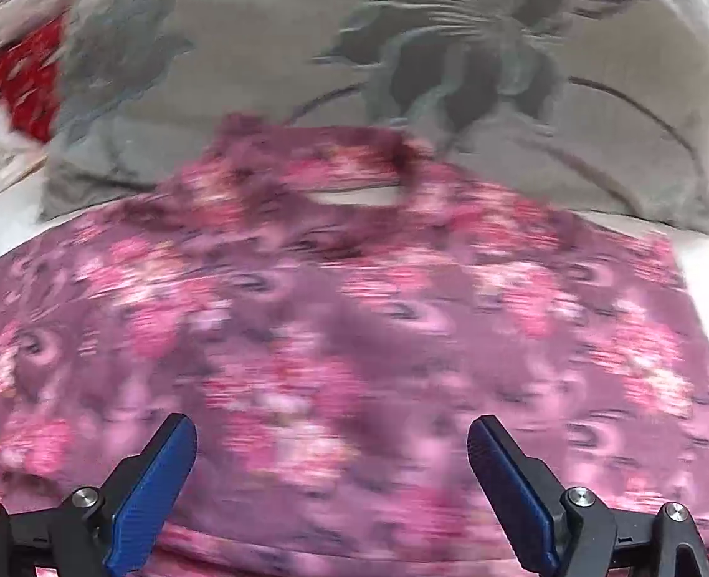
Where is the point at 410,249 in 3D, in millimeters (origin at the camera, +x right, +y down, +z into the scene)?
(28, -19, 191)

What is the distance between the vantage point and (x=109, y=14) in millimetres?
201

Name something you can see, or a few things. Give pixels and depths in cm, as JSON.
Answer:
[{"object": "grey pillow", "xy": [384, 42], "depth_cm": 20.2}]

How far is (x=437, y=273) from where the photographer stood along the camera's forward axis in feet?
0.578

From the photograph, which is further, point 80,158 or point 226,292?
point 80,158

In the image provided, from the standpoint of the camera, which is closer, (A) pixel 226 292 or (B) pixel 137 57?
(A) pixel 226 292

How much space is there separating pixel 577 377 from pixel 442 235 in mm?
102

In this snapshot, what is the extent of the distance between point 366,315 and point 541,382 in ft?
0.256

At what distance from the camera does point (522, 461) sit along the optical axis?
0.083m

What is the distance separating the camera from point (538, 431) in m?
0.125

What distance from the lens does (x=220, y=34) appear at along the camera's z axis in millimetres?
204

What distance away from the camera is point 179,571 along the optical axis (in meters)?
0.089

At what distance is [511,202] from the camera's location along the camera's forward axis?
21.2cm

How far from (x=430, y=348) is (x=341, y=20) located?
202 mm

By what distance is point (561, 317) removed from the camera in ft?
0.531

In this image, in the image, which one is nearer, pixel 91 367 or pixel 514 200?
pixel 91 367

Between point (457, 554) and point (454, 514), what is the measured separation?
0.014 metres

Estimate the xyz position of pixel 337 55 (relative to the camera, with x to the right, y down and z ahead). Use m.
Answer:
(-0.008, -0.145, 0.207)
